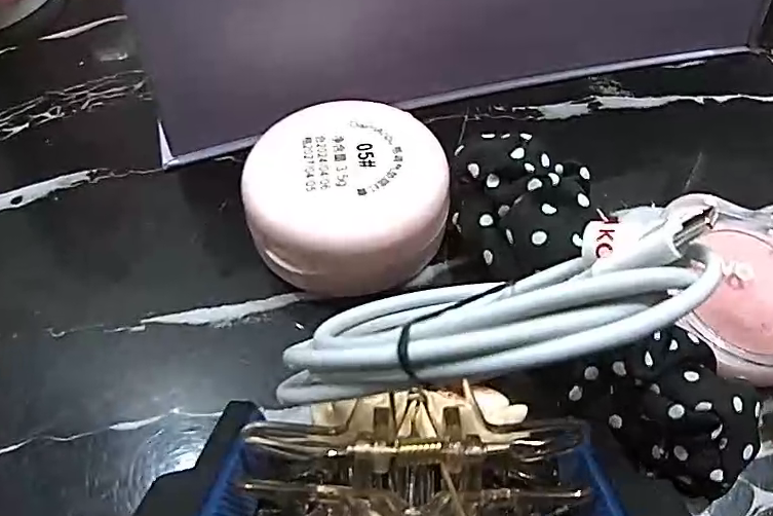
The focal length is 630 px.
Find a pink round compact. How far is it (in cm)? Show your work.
Pixel: (346, 194)
Endpoints: (242, 208), (449, 189)
Size in pixels = sqrt((449 - 242)^2 + (208 - 189)^2) = 208 px
True size: about 4.7 cm
Depth = focal length * true size / size in pixels = 630 * 4.7 / 208 = 14.2 cm
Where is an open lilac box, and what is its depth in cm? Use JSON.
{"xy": [462, 12], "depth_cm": 16.6}
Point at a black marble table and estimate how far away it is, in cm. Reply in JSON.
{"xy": [0, 280], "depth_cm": 14.8}
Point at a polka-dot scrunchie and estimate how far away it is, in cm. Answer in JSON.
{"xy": [667, 393], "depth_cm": 11.1}
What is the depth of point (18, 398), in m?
0.127
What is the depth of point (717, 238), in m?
0.148
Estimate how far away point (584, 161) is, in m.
0.176
